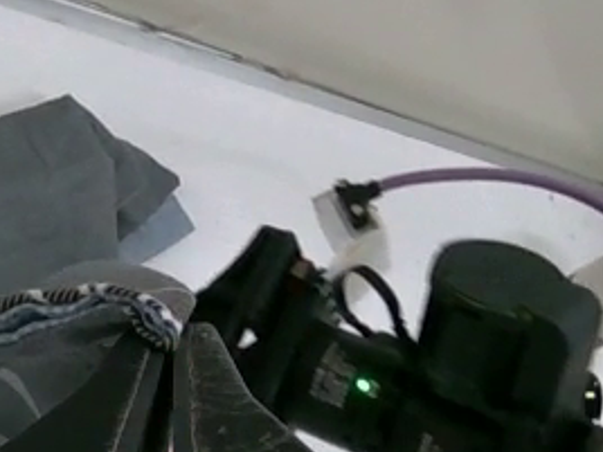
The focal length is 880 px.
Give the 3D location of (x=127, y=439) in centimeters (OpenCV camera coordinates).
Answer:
(-1.9, 2.3, 9.2)

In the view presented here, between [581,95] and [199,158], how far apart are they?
16.60 inches

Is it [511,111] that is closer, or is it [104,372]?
[104,372]

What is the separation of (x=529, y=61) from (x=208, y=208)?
0.360 metres

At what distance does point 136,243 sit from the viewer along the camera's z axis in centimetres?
59.4

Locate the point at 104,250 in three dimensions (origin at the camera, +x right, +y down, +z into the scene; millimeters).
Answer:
(-128, 16, 560)

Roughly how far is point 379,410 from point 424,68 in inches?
18.69

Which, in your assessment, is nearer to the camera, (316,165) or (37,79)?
(37,79)

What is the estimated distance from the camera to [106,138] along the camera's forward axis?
0.604 metres

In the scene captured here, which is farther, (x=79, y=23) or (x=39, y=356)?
(x=79, y=23)

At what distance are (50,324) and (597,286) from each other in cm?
70.2

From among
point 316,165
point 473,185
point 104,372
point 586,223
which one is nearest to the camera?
point 104,372

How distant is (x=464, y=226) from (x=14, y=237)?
441 mm

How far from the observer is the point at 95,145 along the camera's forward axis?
59.2cm

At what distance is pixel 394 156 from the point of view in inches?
32.18

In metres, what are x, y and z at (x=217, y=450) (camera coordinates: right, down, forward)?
(-0.009, 0.023, 0.088)

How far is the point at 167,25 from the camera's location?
2.395ft

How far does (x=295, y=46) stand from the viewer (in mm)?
777

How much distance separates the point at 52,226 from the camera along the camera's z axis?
0.547 m

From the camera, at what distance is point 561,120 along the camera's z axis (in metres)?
0.929

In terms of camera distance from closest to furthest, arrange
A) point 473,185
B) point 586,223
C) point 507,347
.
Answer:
point 507,347 → point 473,185 → point 586,223

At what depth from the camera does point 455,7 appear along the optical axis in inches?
30.04
